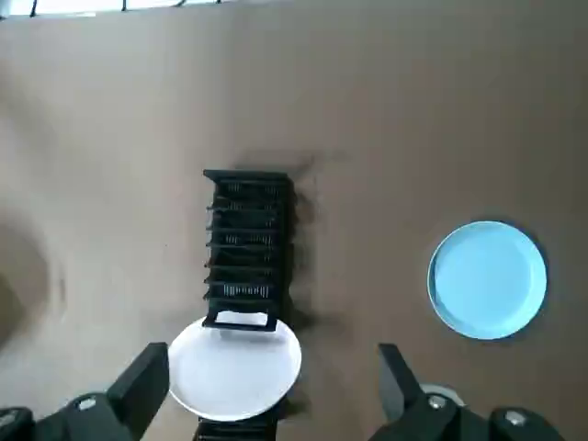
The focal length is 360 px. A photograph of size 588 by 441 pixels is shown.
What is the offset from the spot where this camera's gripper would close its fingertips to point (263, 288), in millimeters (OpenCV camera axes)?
(-40, 45, 384)

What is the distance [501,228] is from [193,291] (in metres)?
0.502

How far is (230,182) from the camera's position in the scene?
533 millimetres

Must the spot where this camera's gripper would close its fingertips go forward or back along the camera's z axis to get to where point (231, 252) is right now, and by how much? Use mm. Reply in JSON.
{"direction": "forward", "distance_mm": 391}

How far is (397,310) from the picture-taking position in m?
0.572

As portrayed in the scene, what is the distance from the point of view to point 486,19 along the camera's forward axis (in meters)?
0.564

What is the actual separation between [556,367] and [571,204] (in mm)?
262

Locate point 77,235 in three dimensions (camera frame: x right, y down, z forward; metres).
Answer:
(-0.361, 0.023, 0.586)

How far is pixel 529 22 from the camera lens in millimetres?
562

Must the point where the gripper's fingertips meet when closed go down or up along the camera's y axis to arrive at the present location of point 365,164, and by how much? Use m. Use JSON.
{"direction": "up", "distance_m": 0.146}

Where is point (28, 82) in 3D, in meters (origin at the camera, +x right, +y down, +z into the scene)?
(-0.442, -0.232, 0.586)

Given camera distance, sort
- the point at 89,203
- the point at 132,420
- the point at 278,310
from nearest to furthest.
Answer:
the point at 132,420 < the point at 278,310 < the point at 89,203

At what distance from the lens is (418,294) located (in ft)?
1.873

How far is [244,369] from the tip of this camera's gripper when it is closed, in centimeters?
37.9

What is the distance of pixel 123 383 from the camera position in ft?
0.357

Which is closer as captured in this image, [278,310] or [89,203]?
[278,310]

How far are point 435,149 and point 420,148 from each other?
2.4 cm

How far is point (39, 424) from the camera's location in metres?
0.097

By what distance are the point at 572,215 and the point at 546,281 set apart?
0.380 feet

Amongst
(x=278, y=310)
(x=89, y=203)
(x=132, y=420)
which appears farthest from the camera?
(x=89, y=203)

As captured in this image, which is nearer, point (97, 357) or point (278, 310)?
point (278, 310)

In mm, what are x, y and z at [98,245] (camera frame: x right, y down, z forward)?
(-325, 39, 586)

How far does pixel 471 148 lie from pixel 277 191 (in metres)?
0.318

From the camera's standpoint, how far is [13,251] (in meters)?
0.589

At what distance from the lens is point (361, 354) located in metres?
0.575

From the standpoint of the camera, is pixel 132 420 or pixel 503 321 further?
pixel 503 321

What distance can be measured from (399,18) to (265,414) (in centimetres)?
65.2
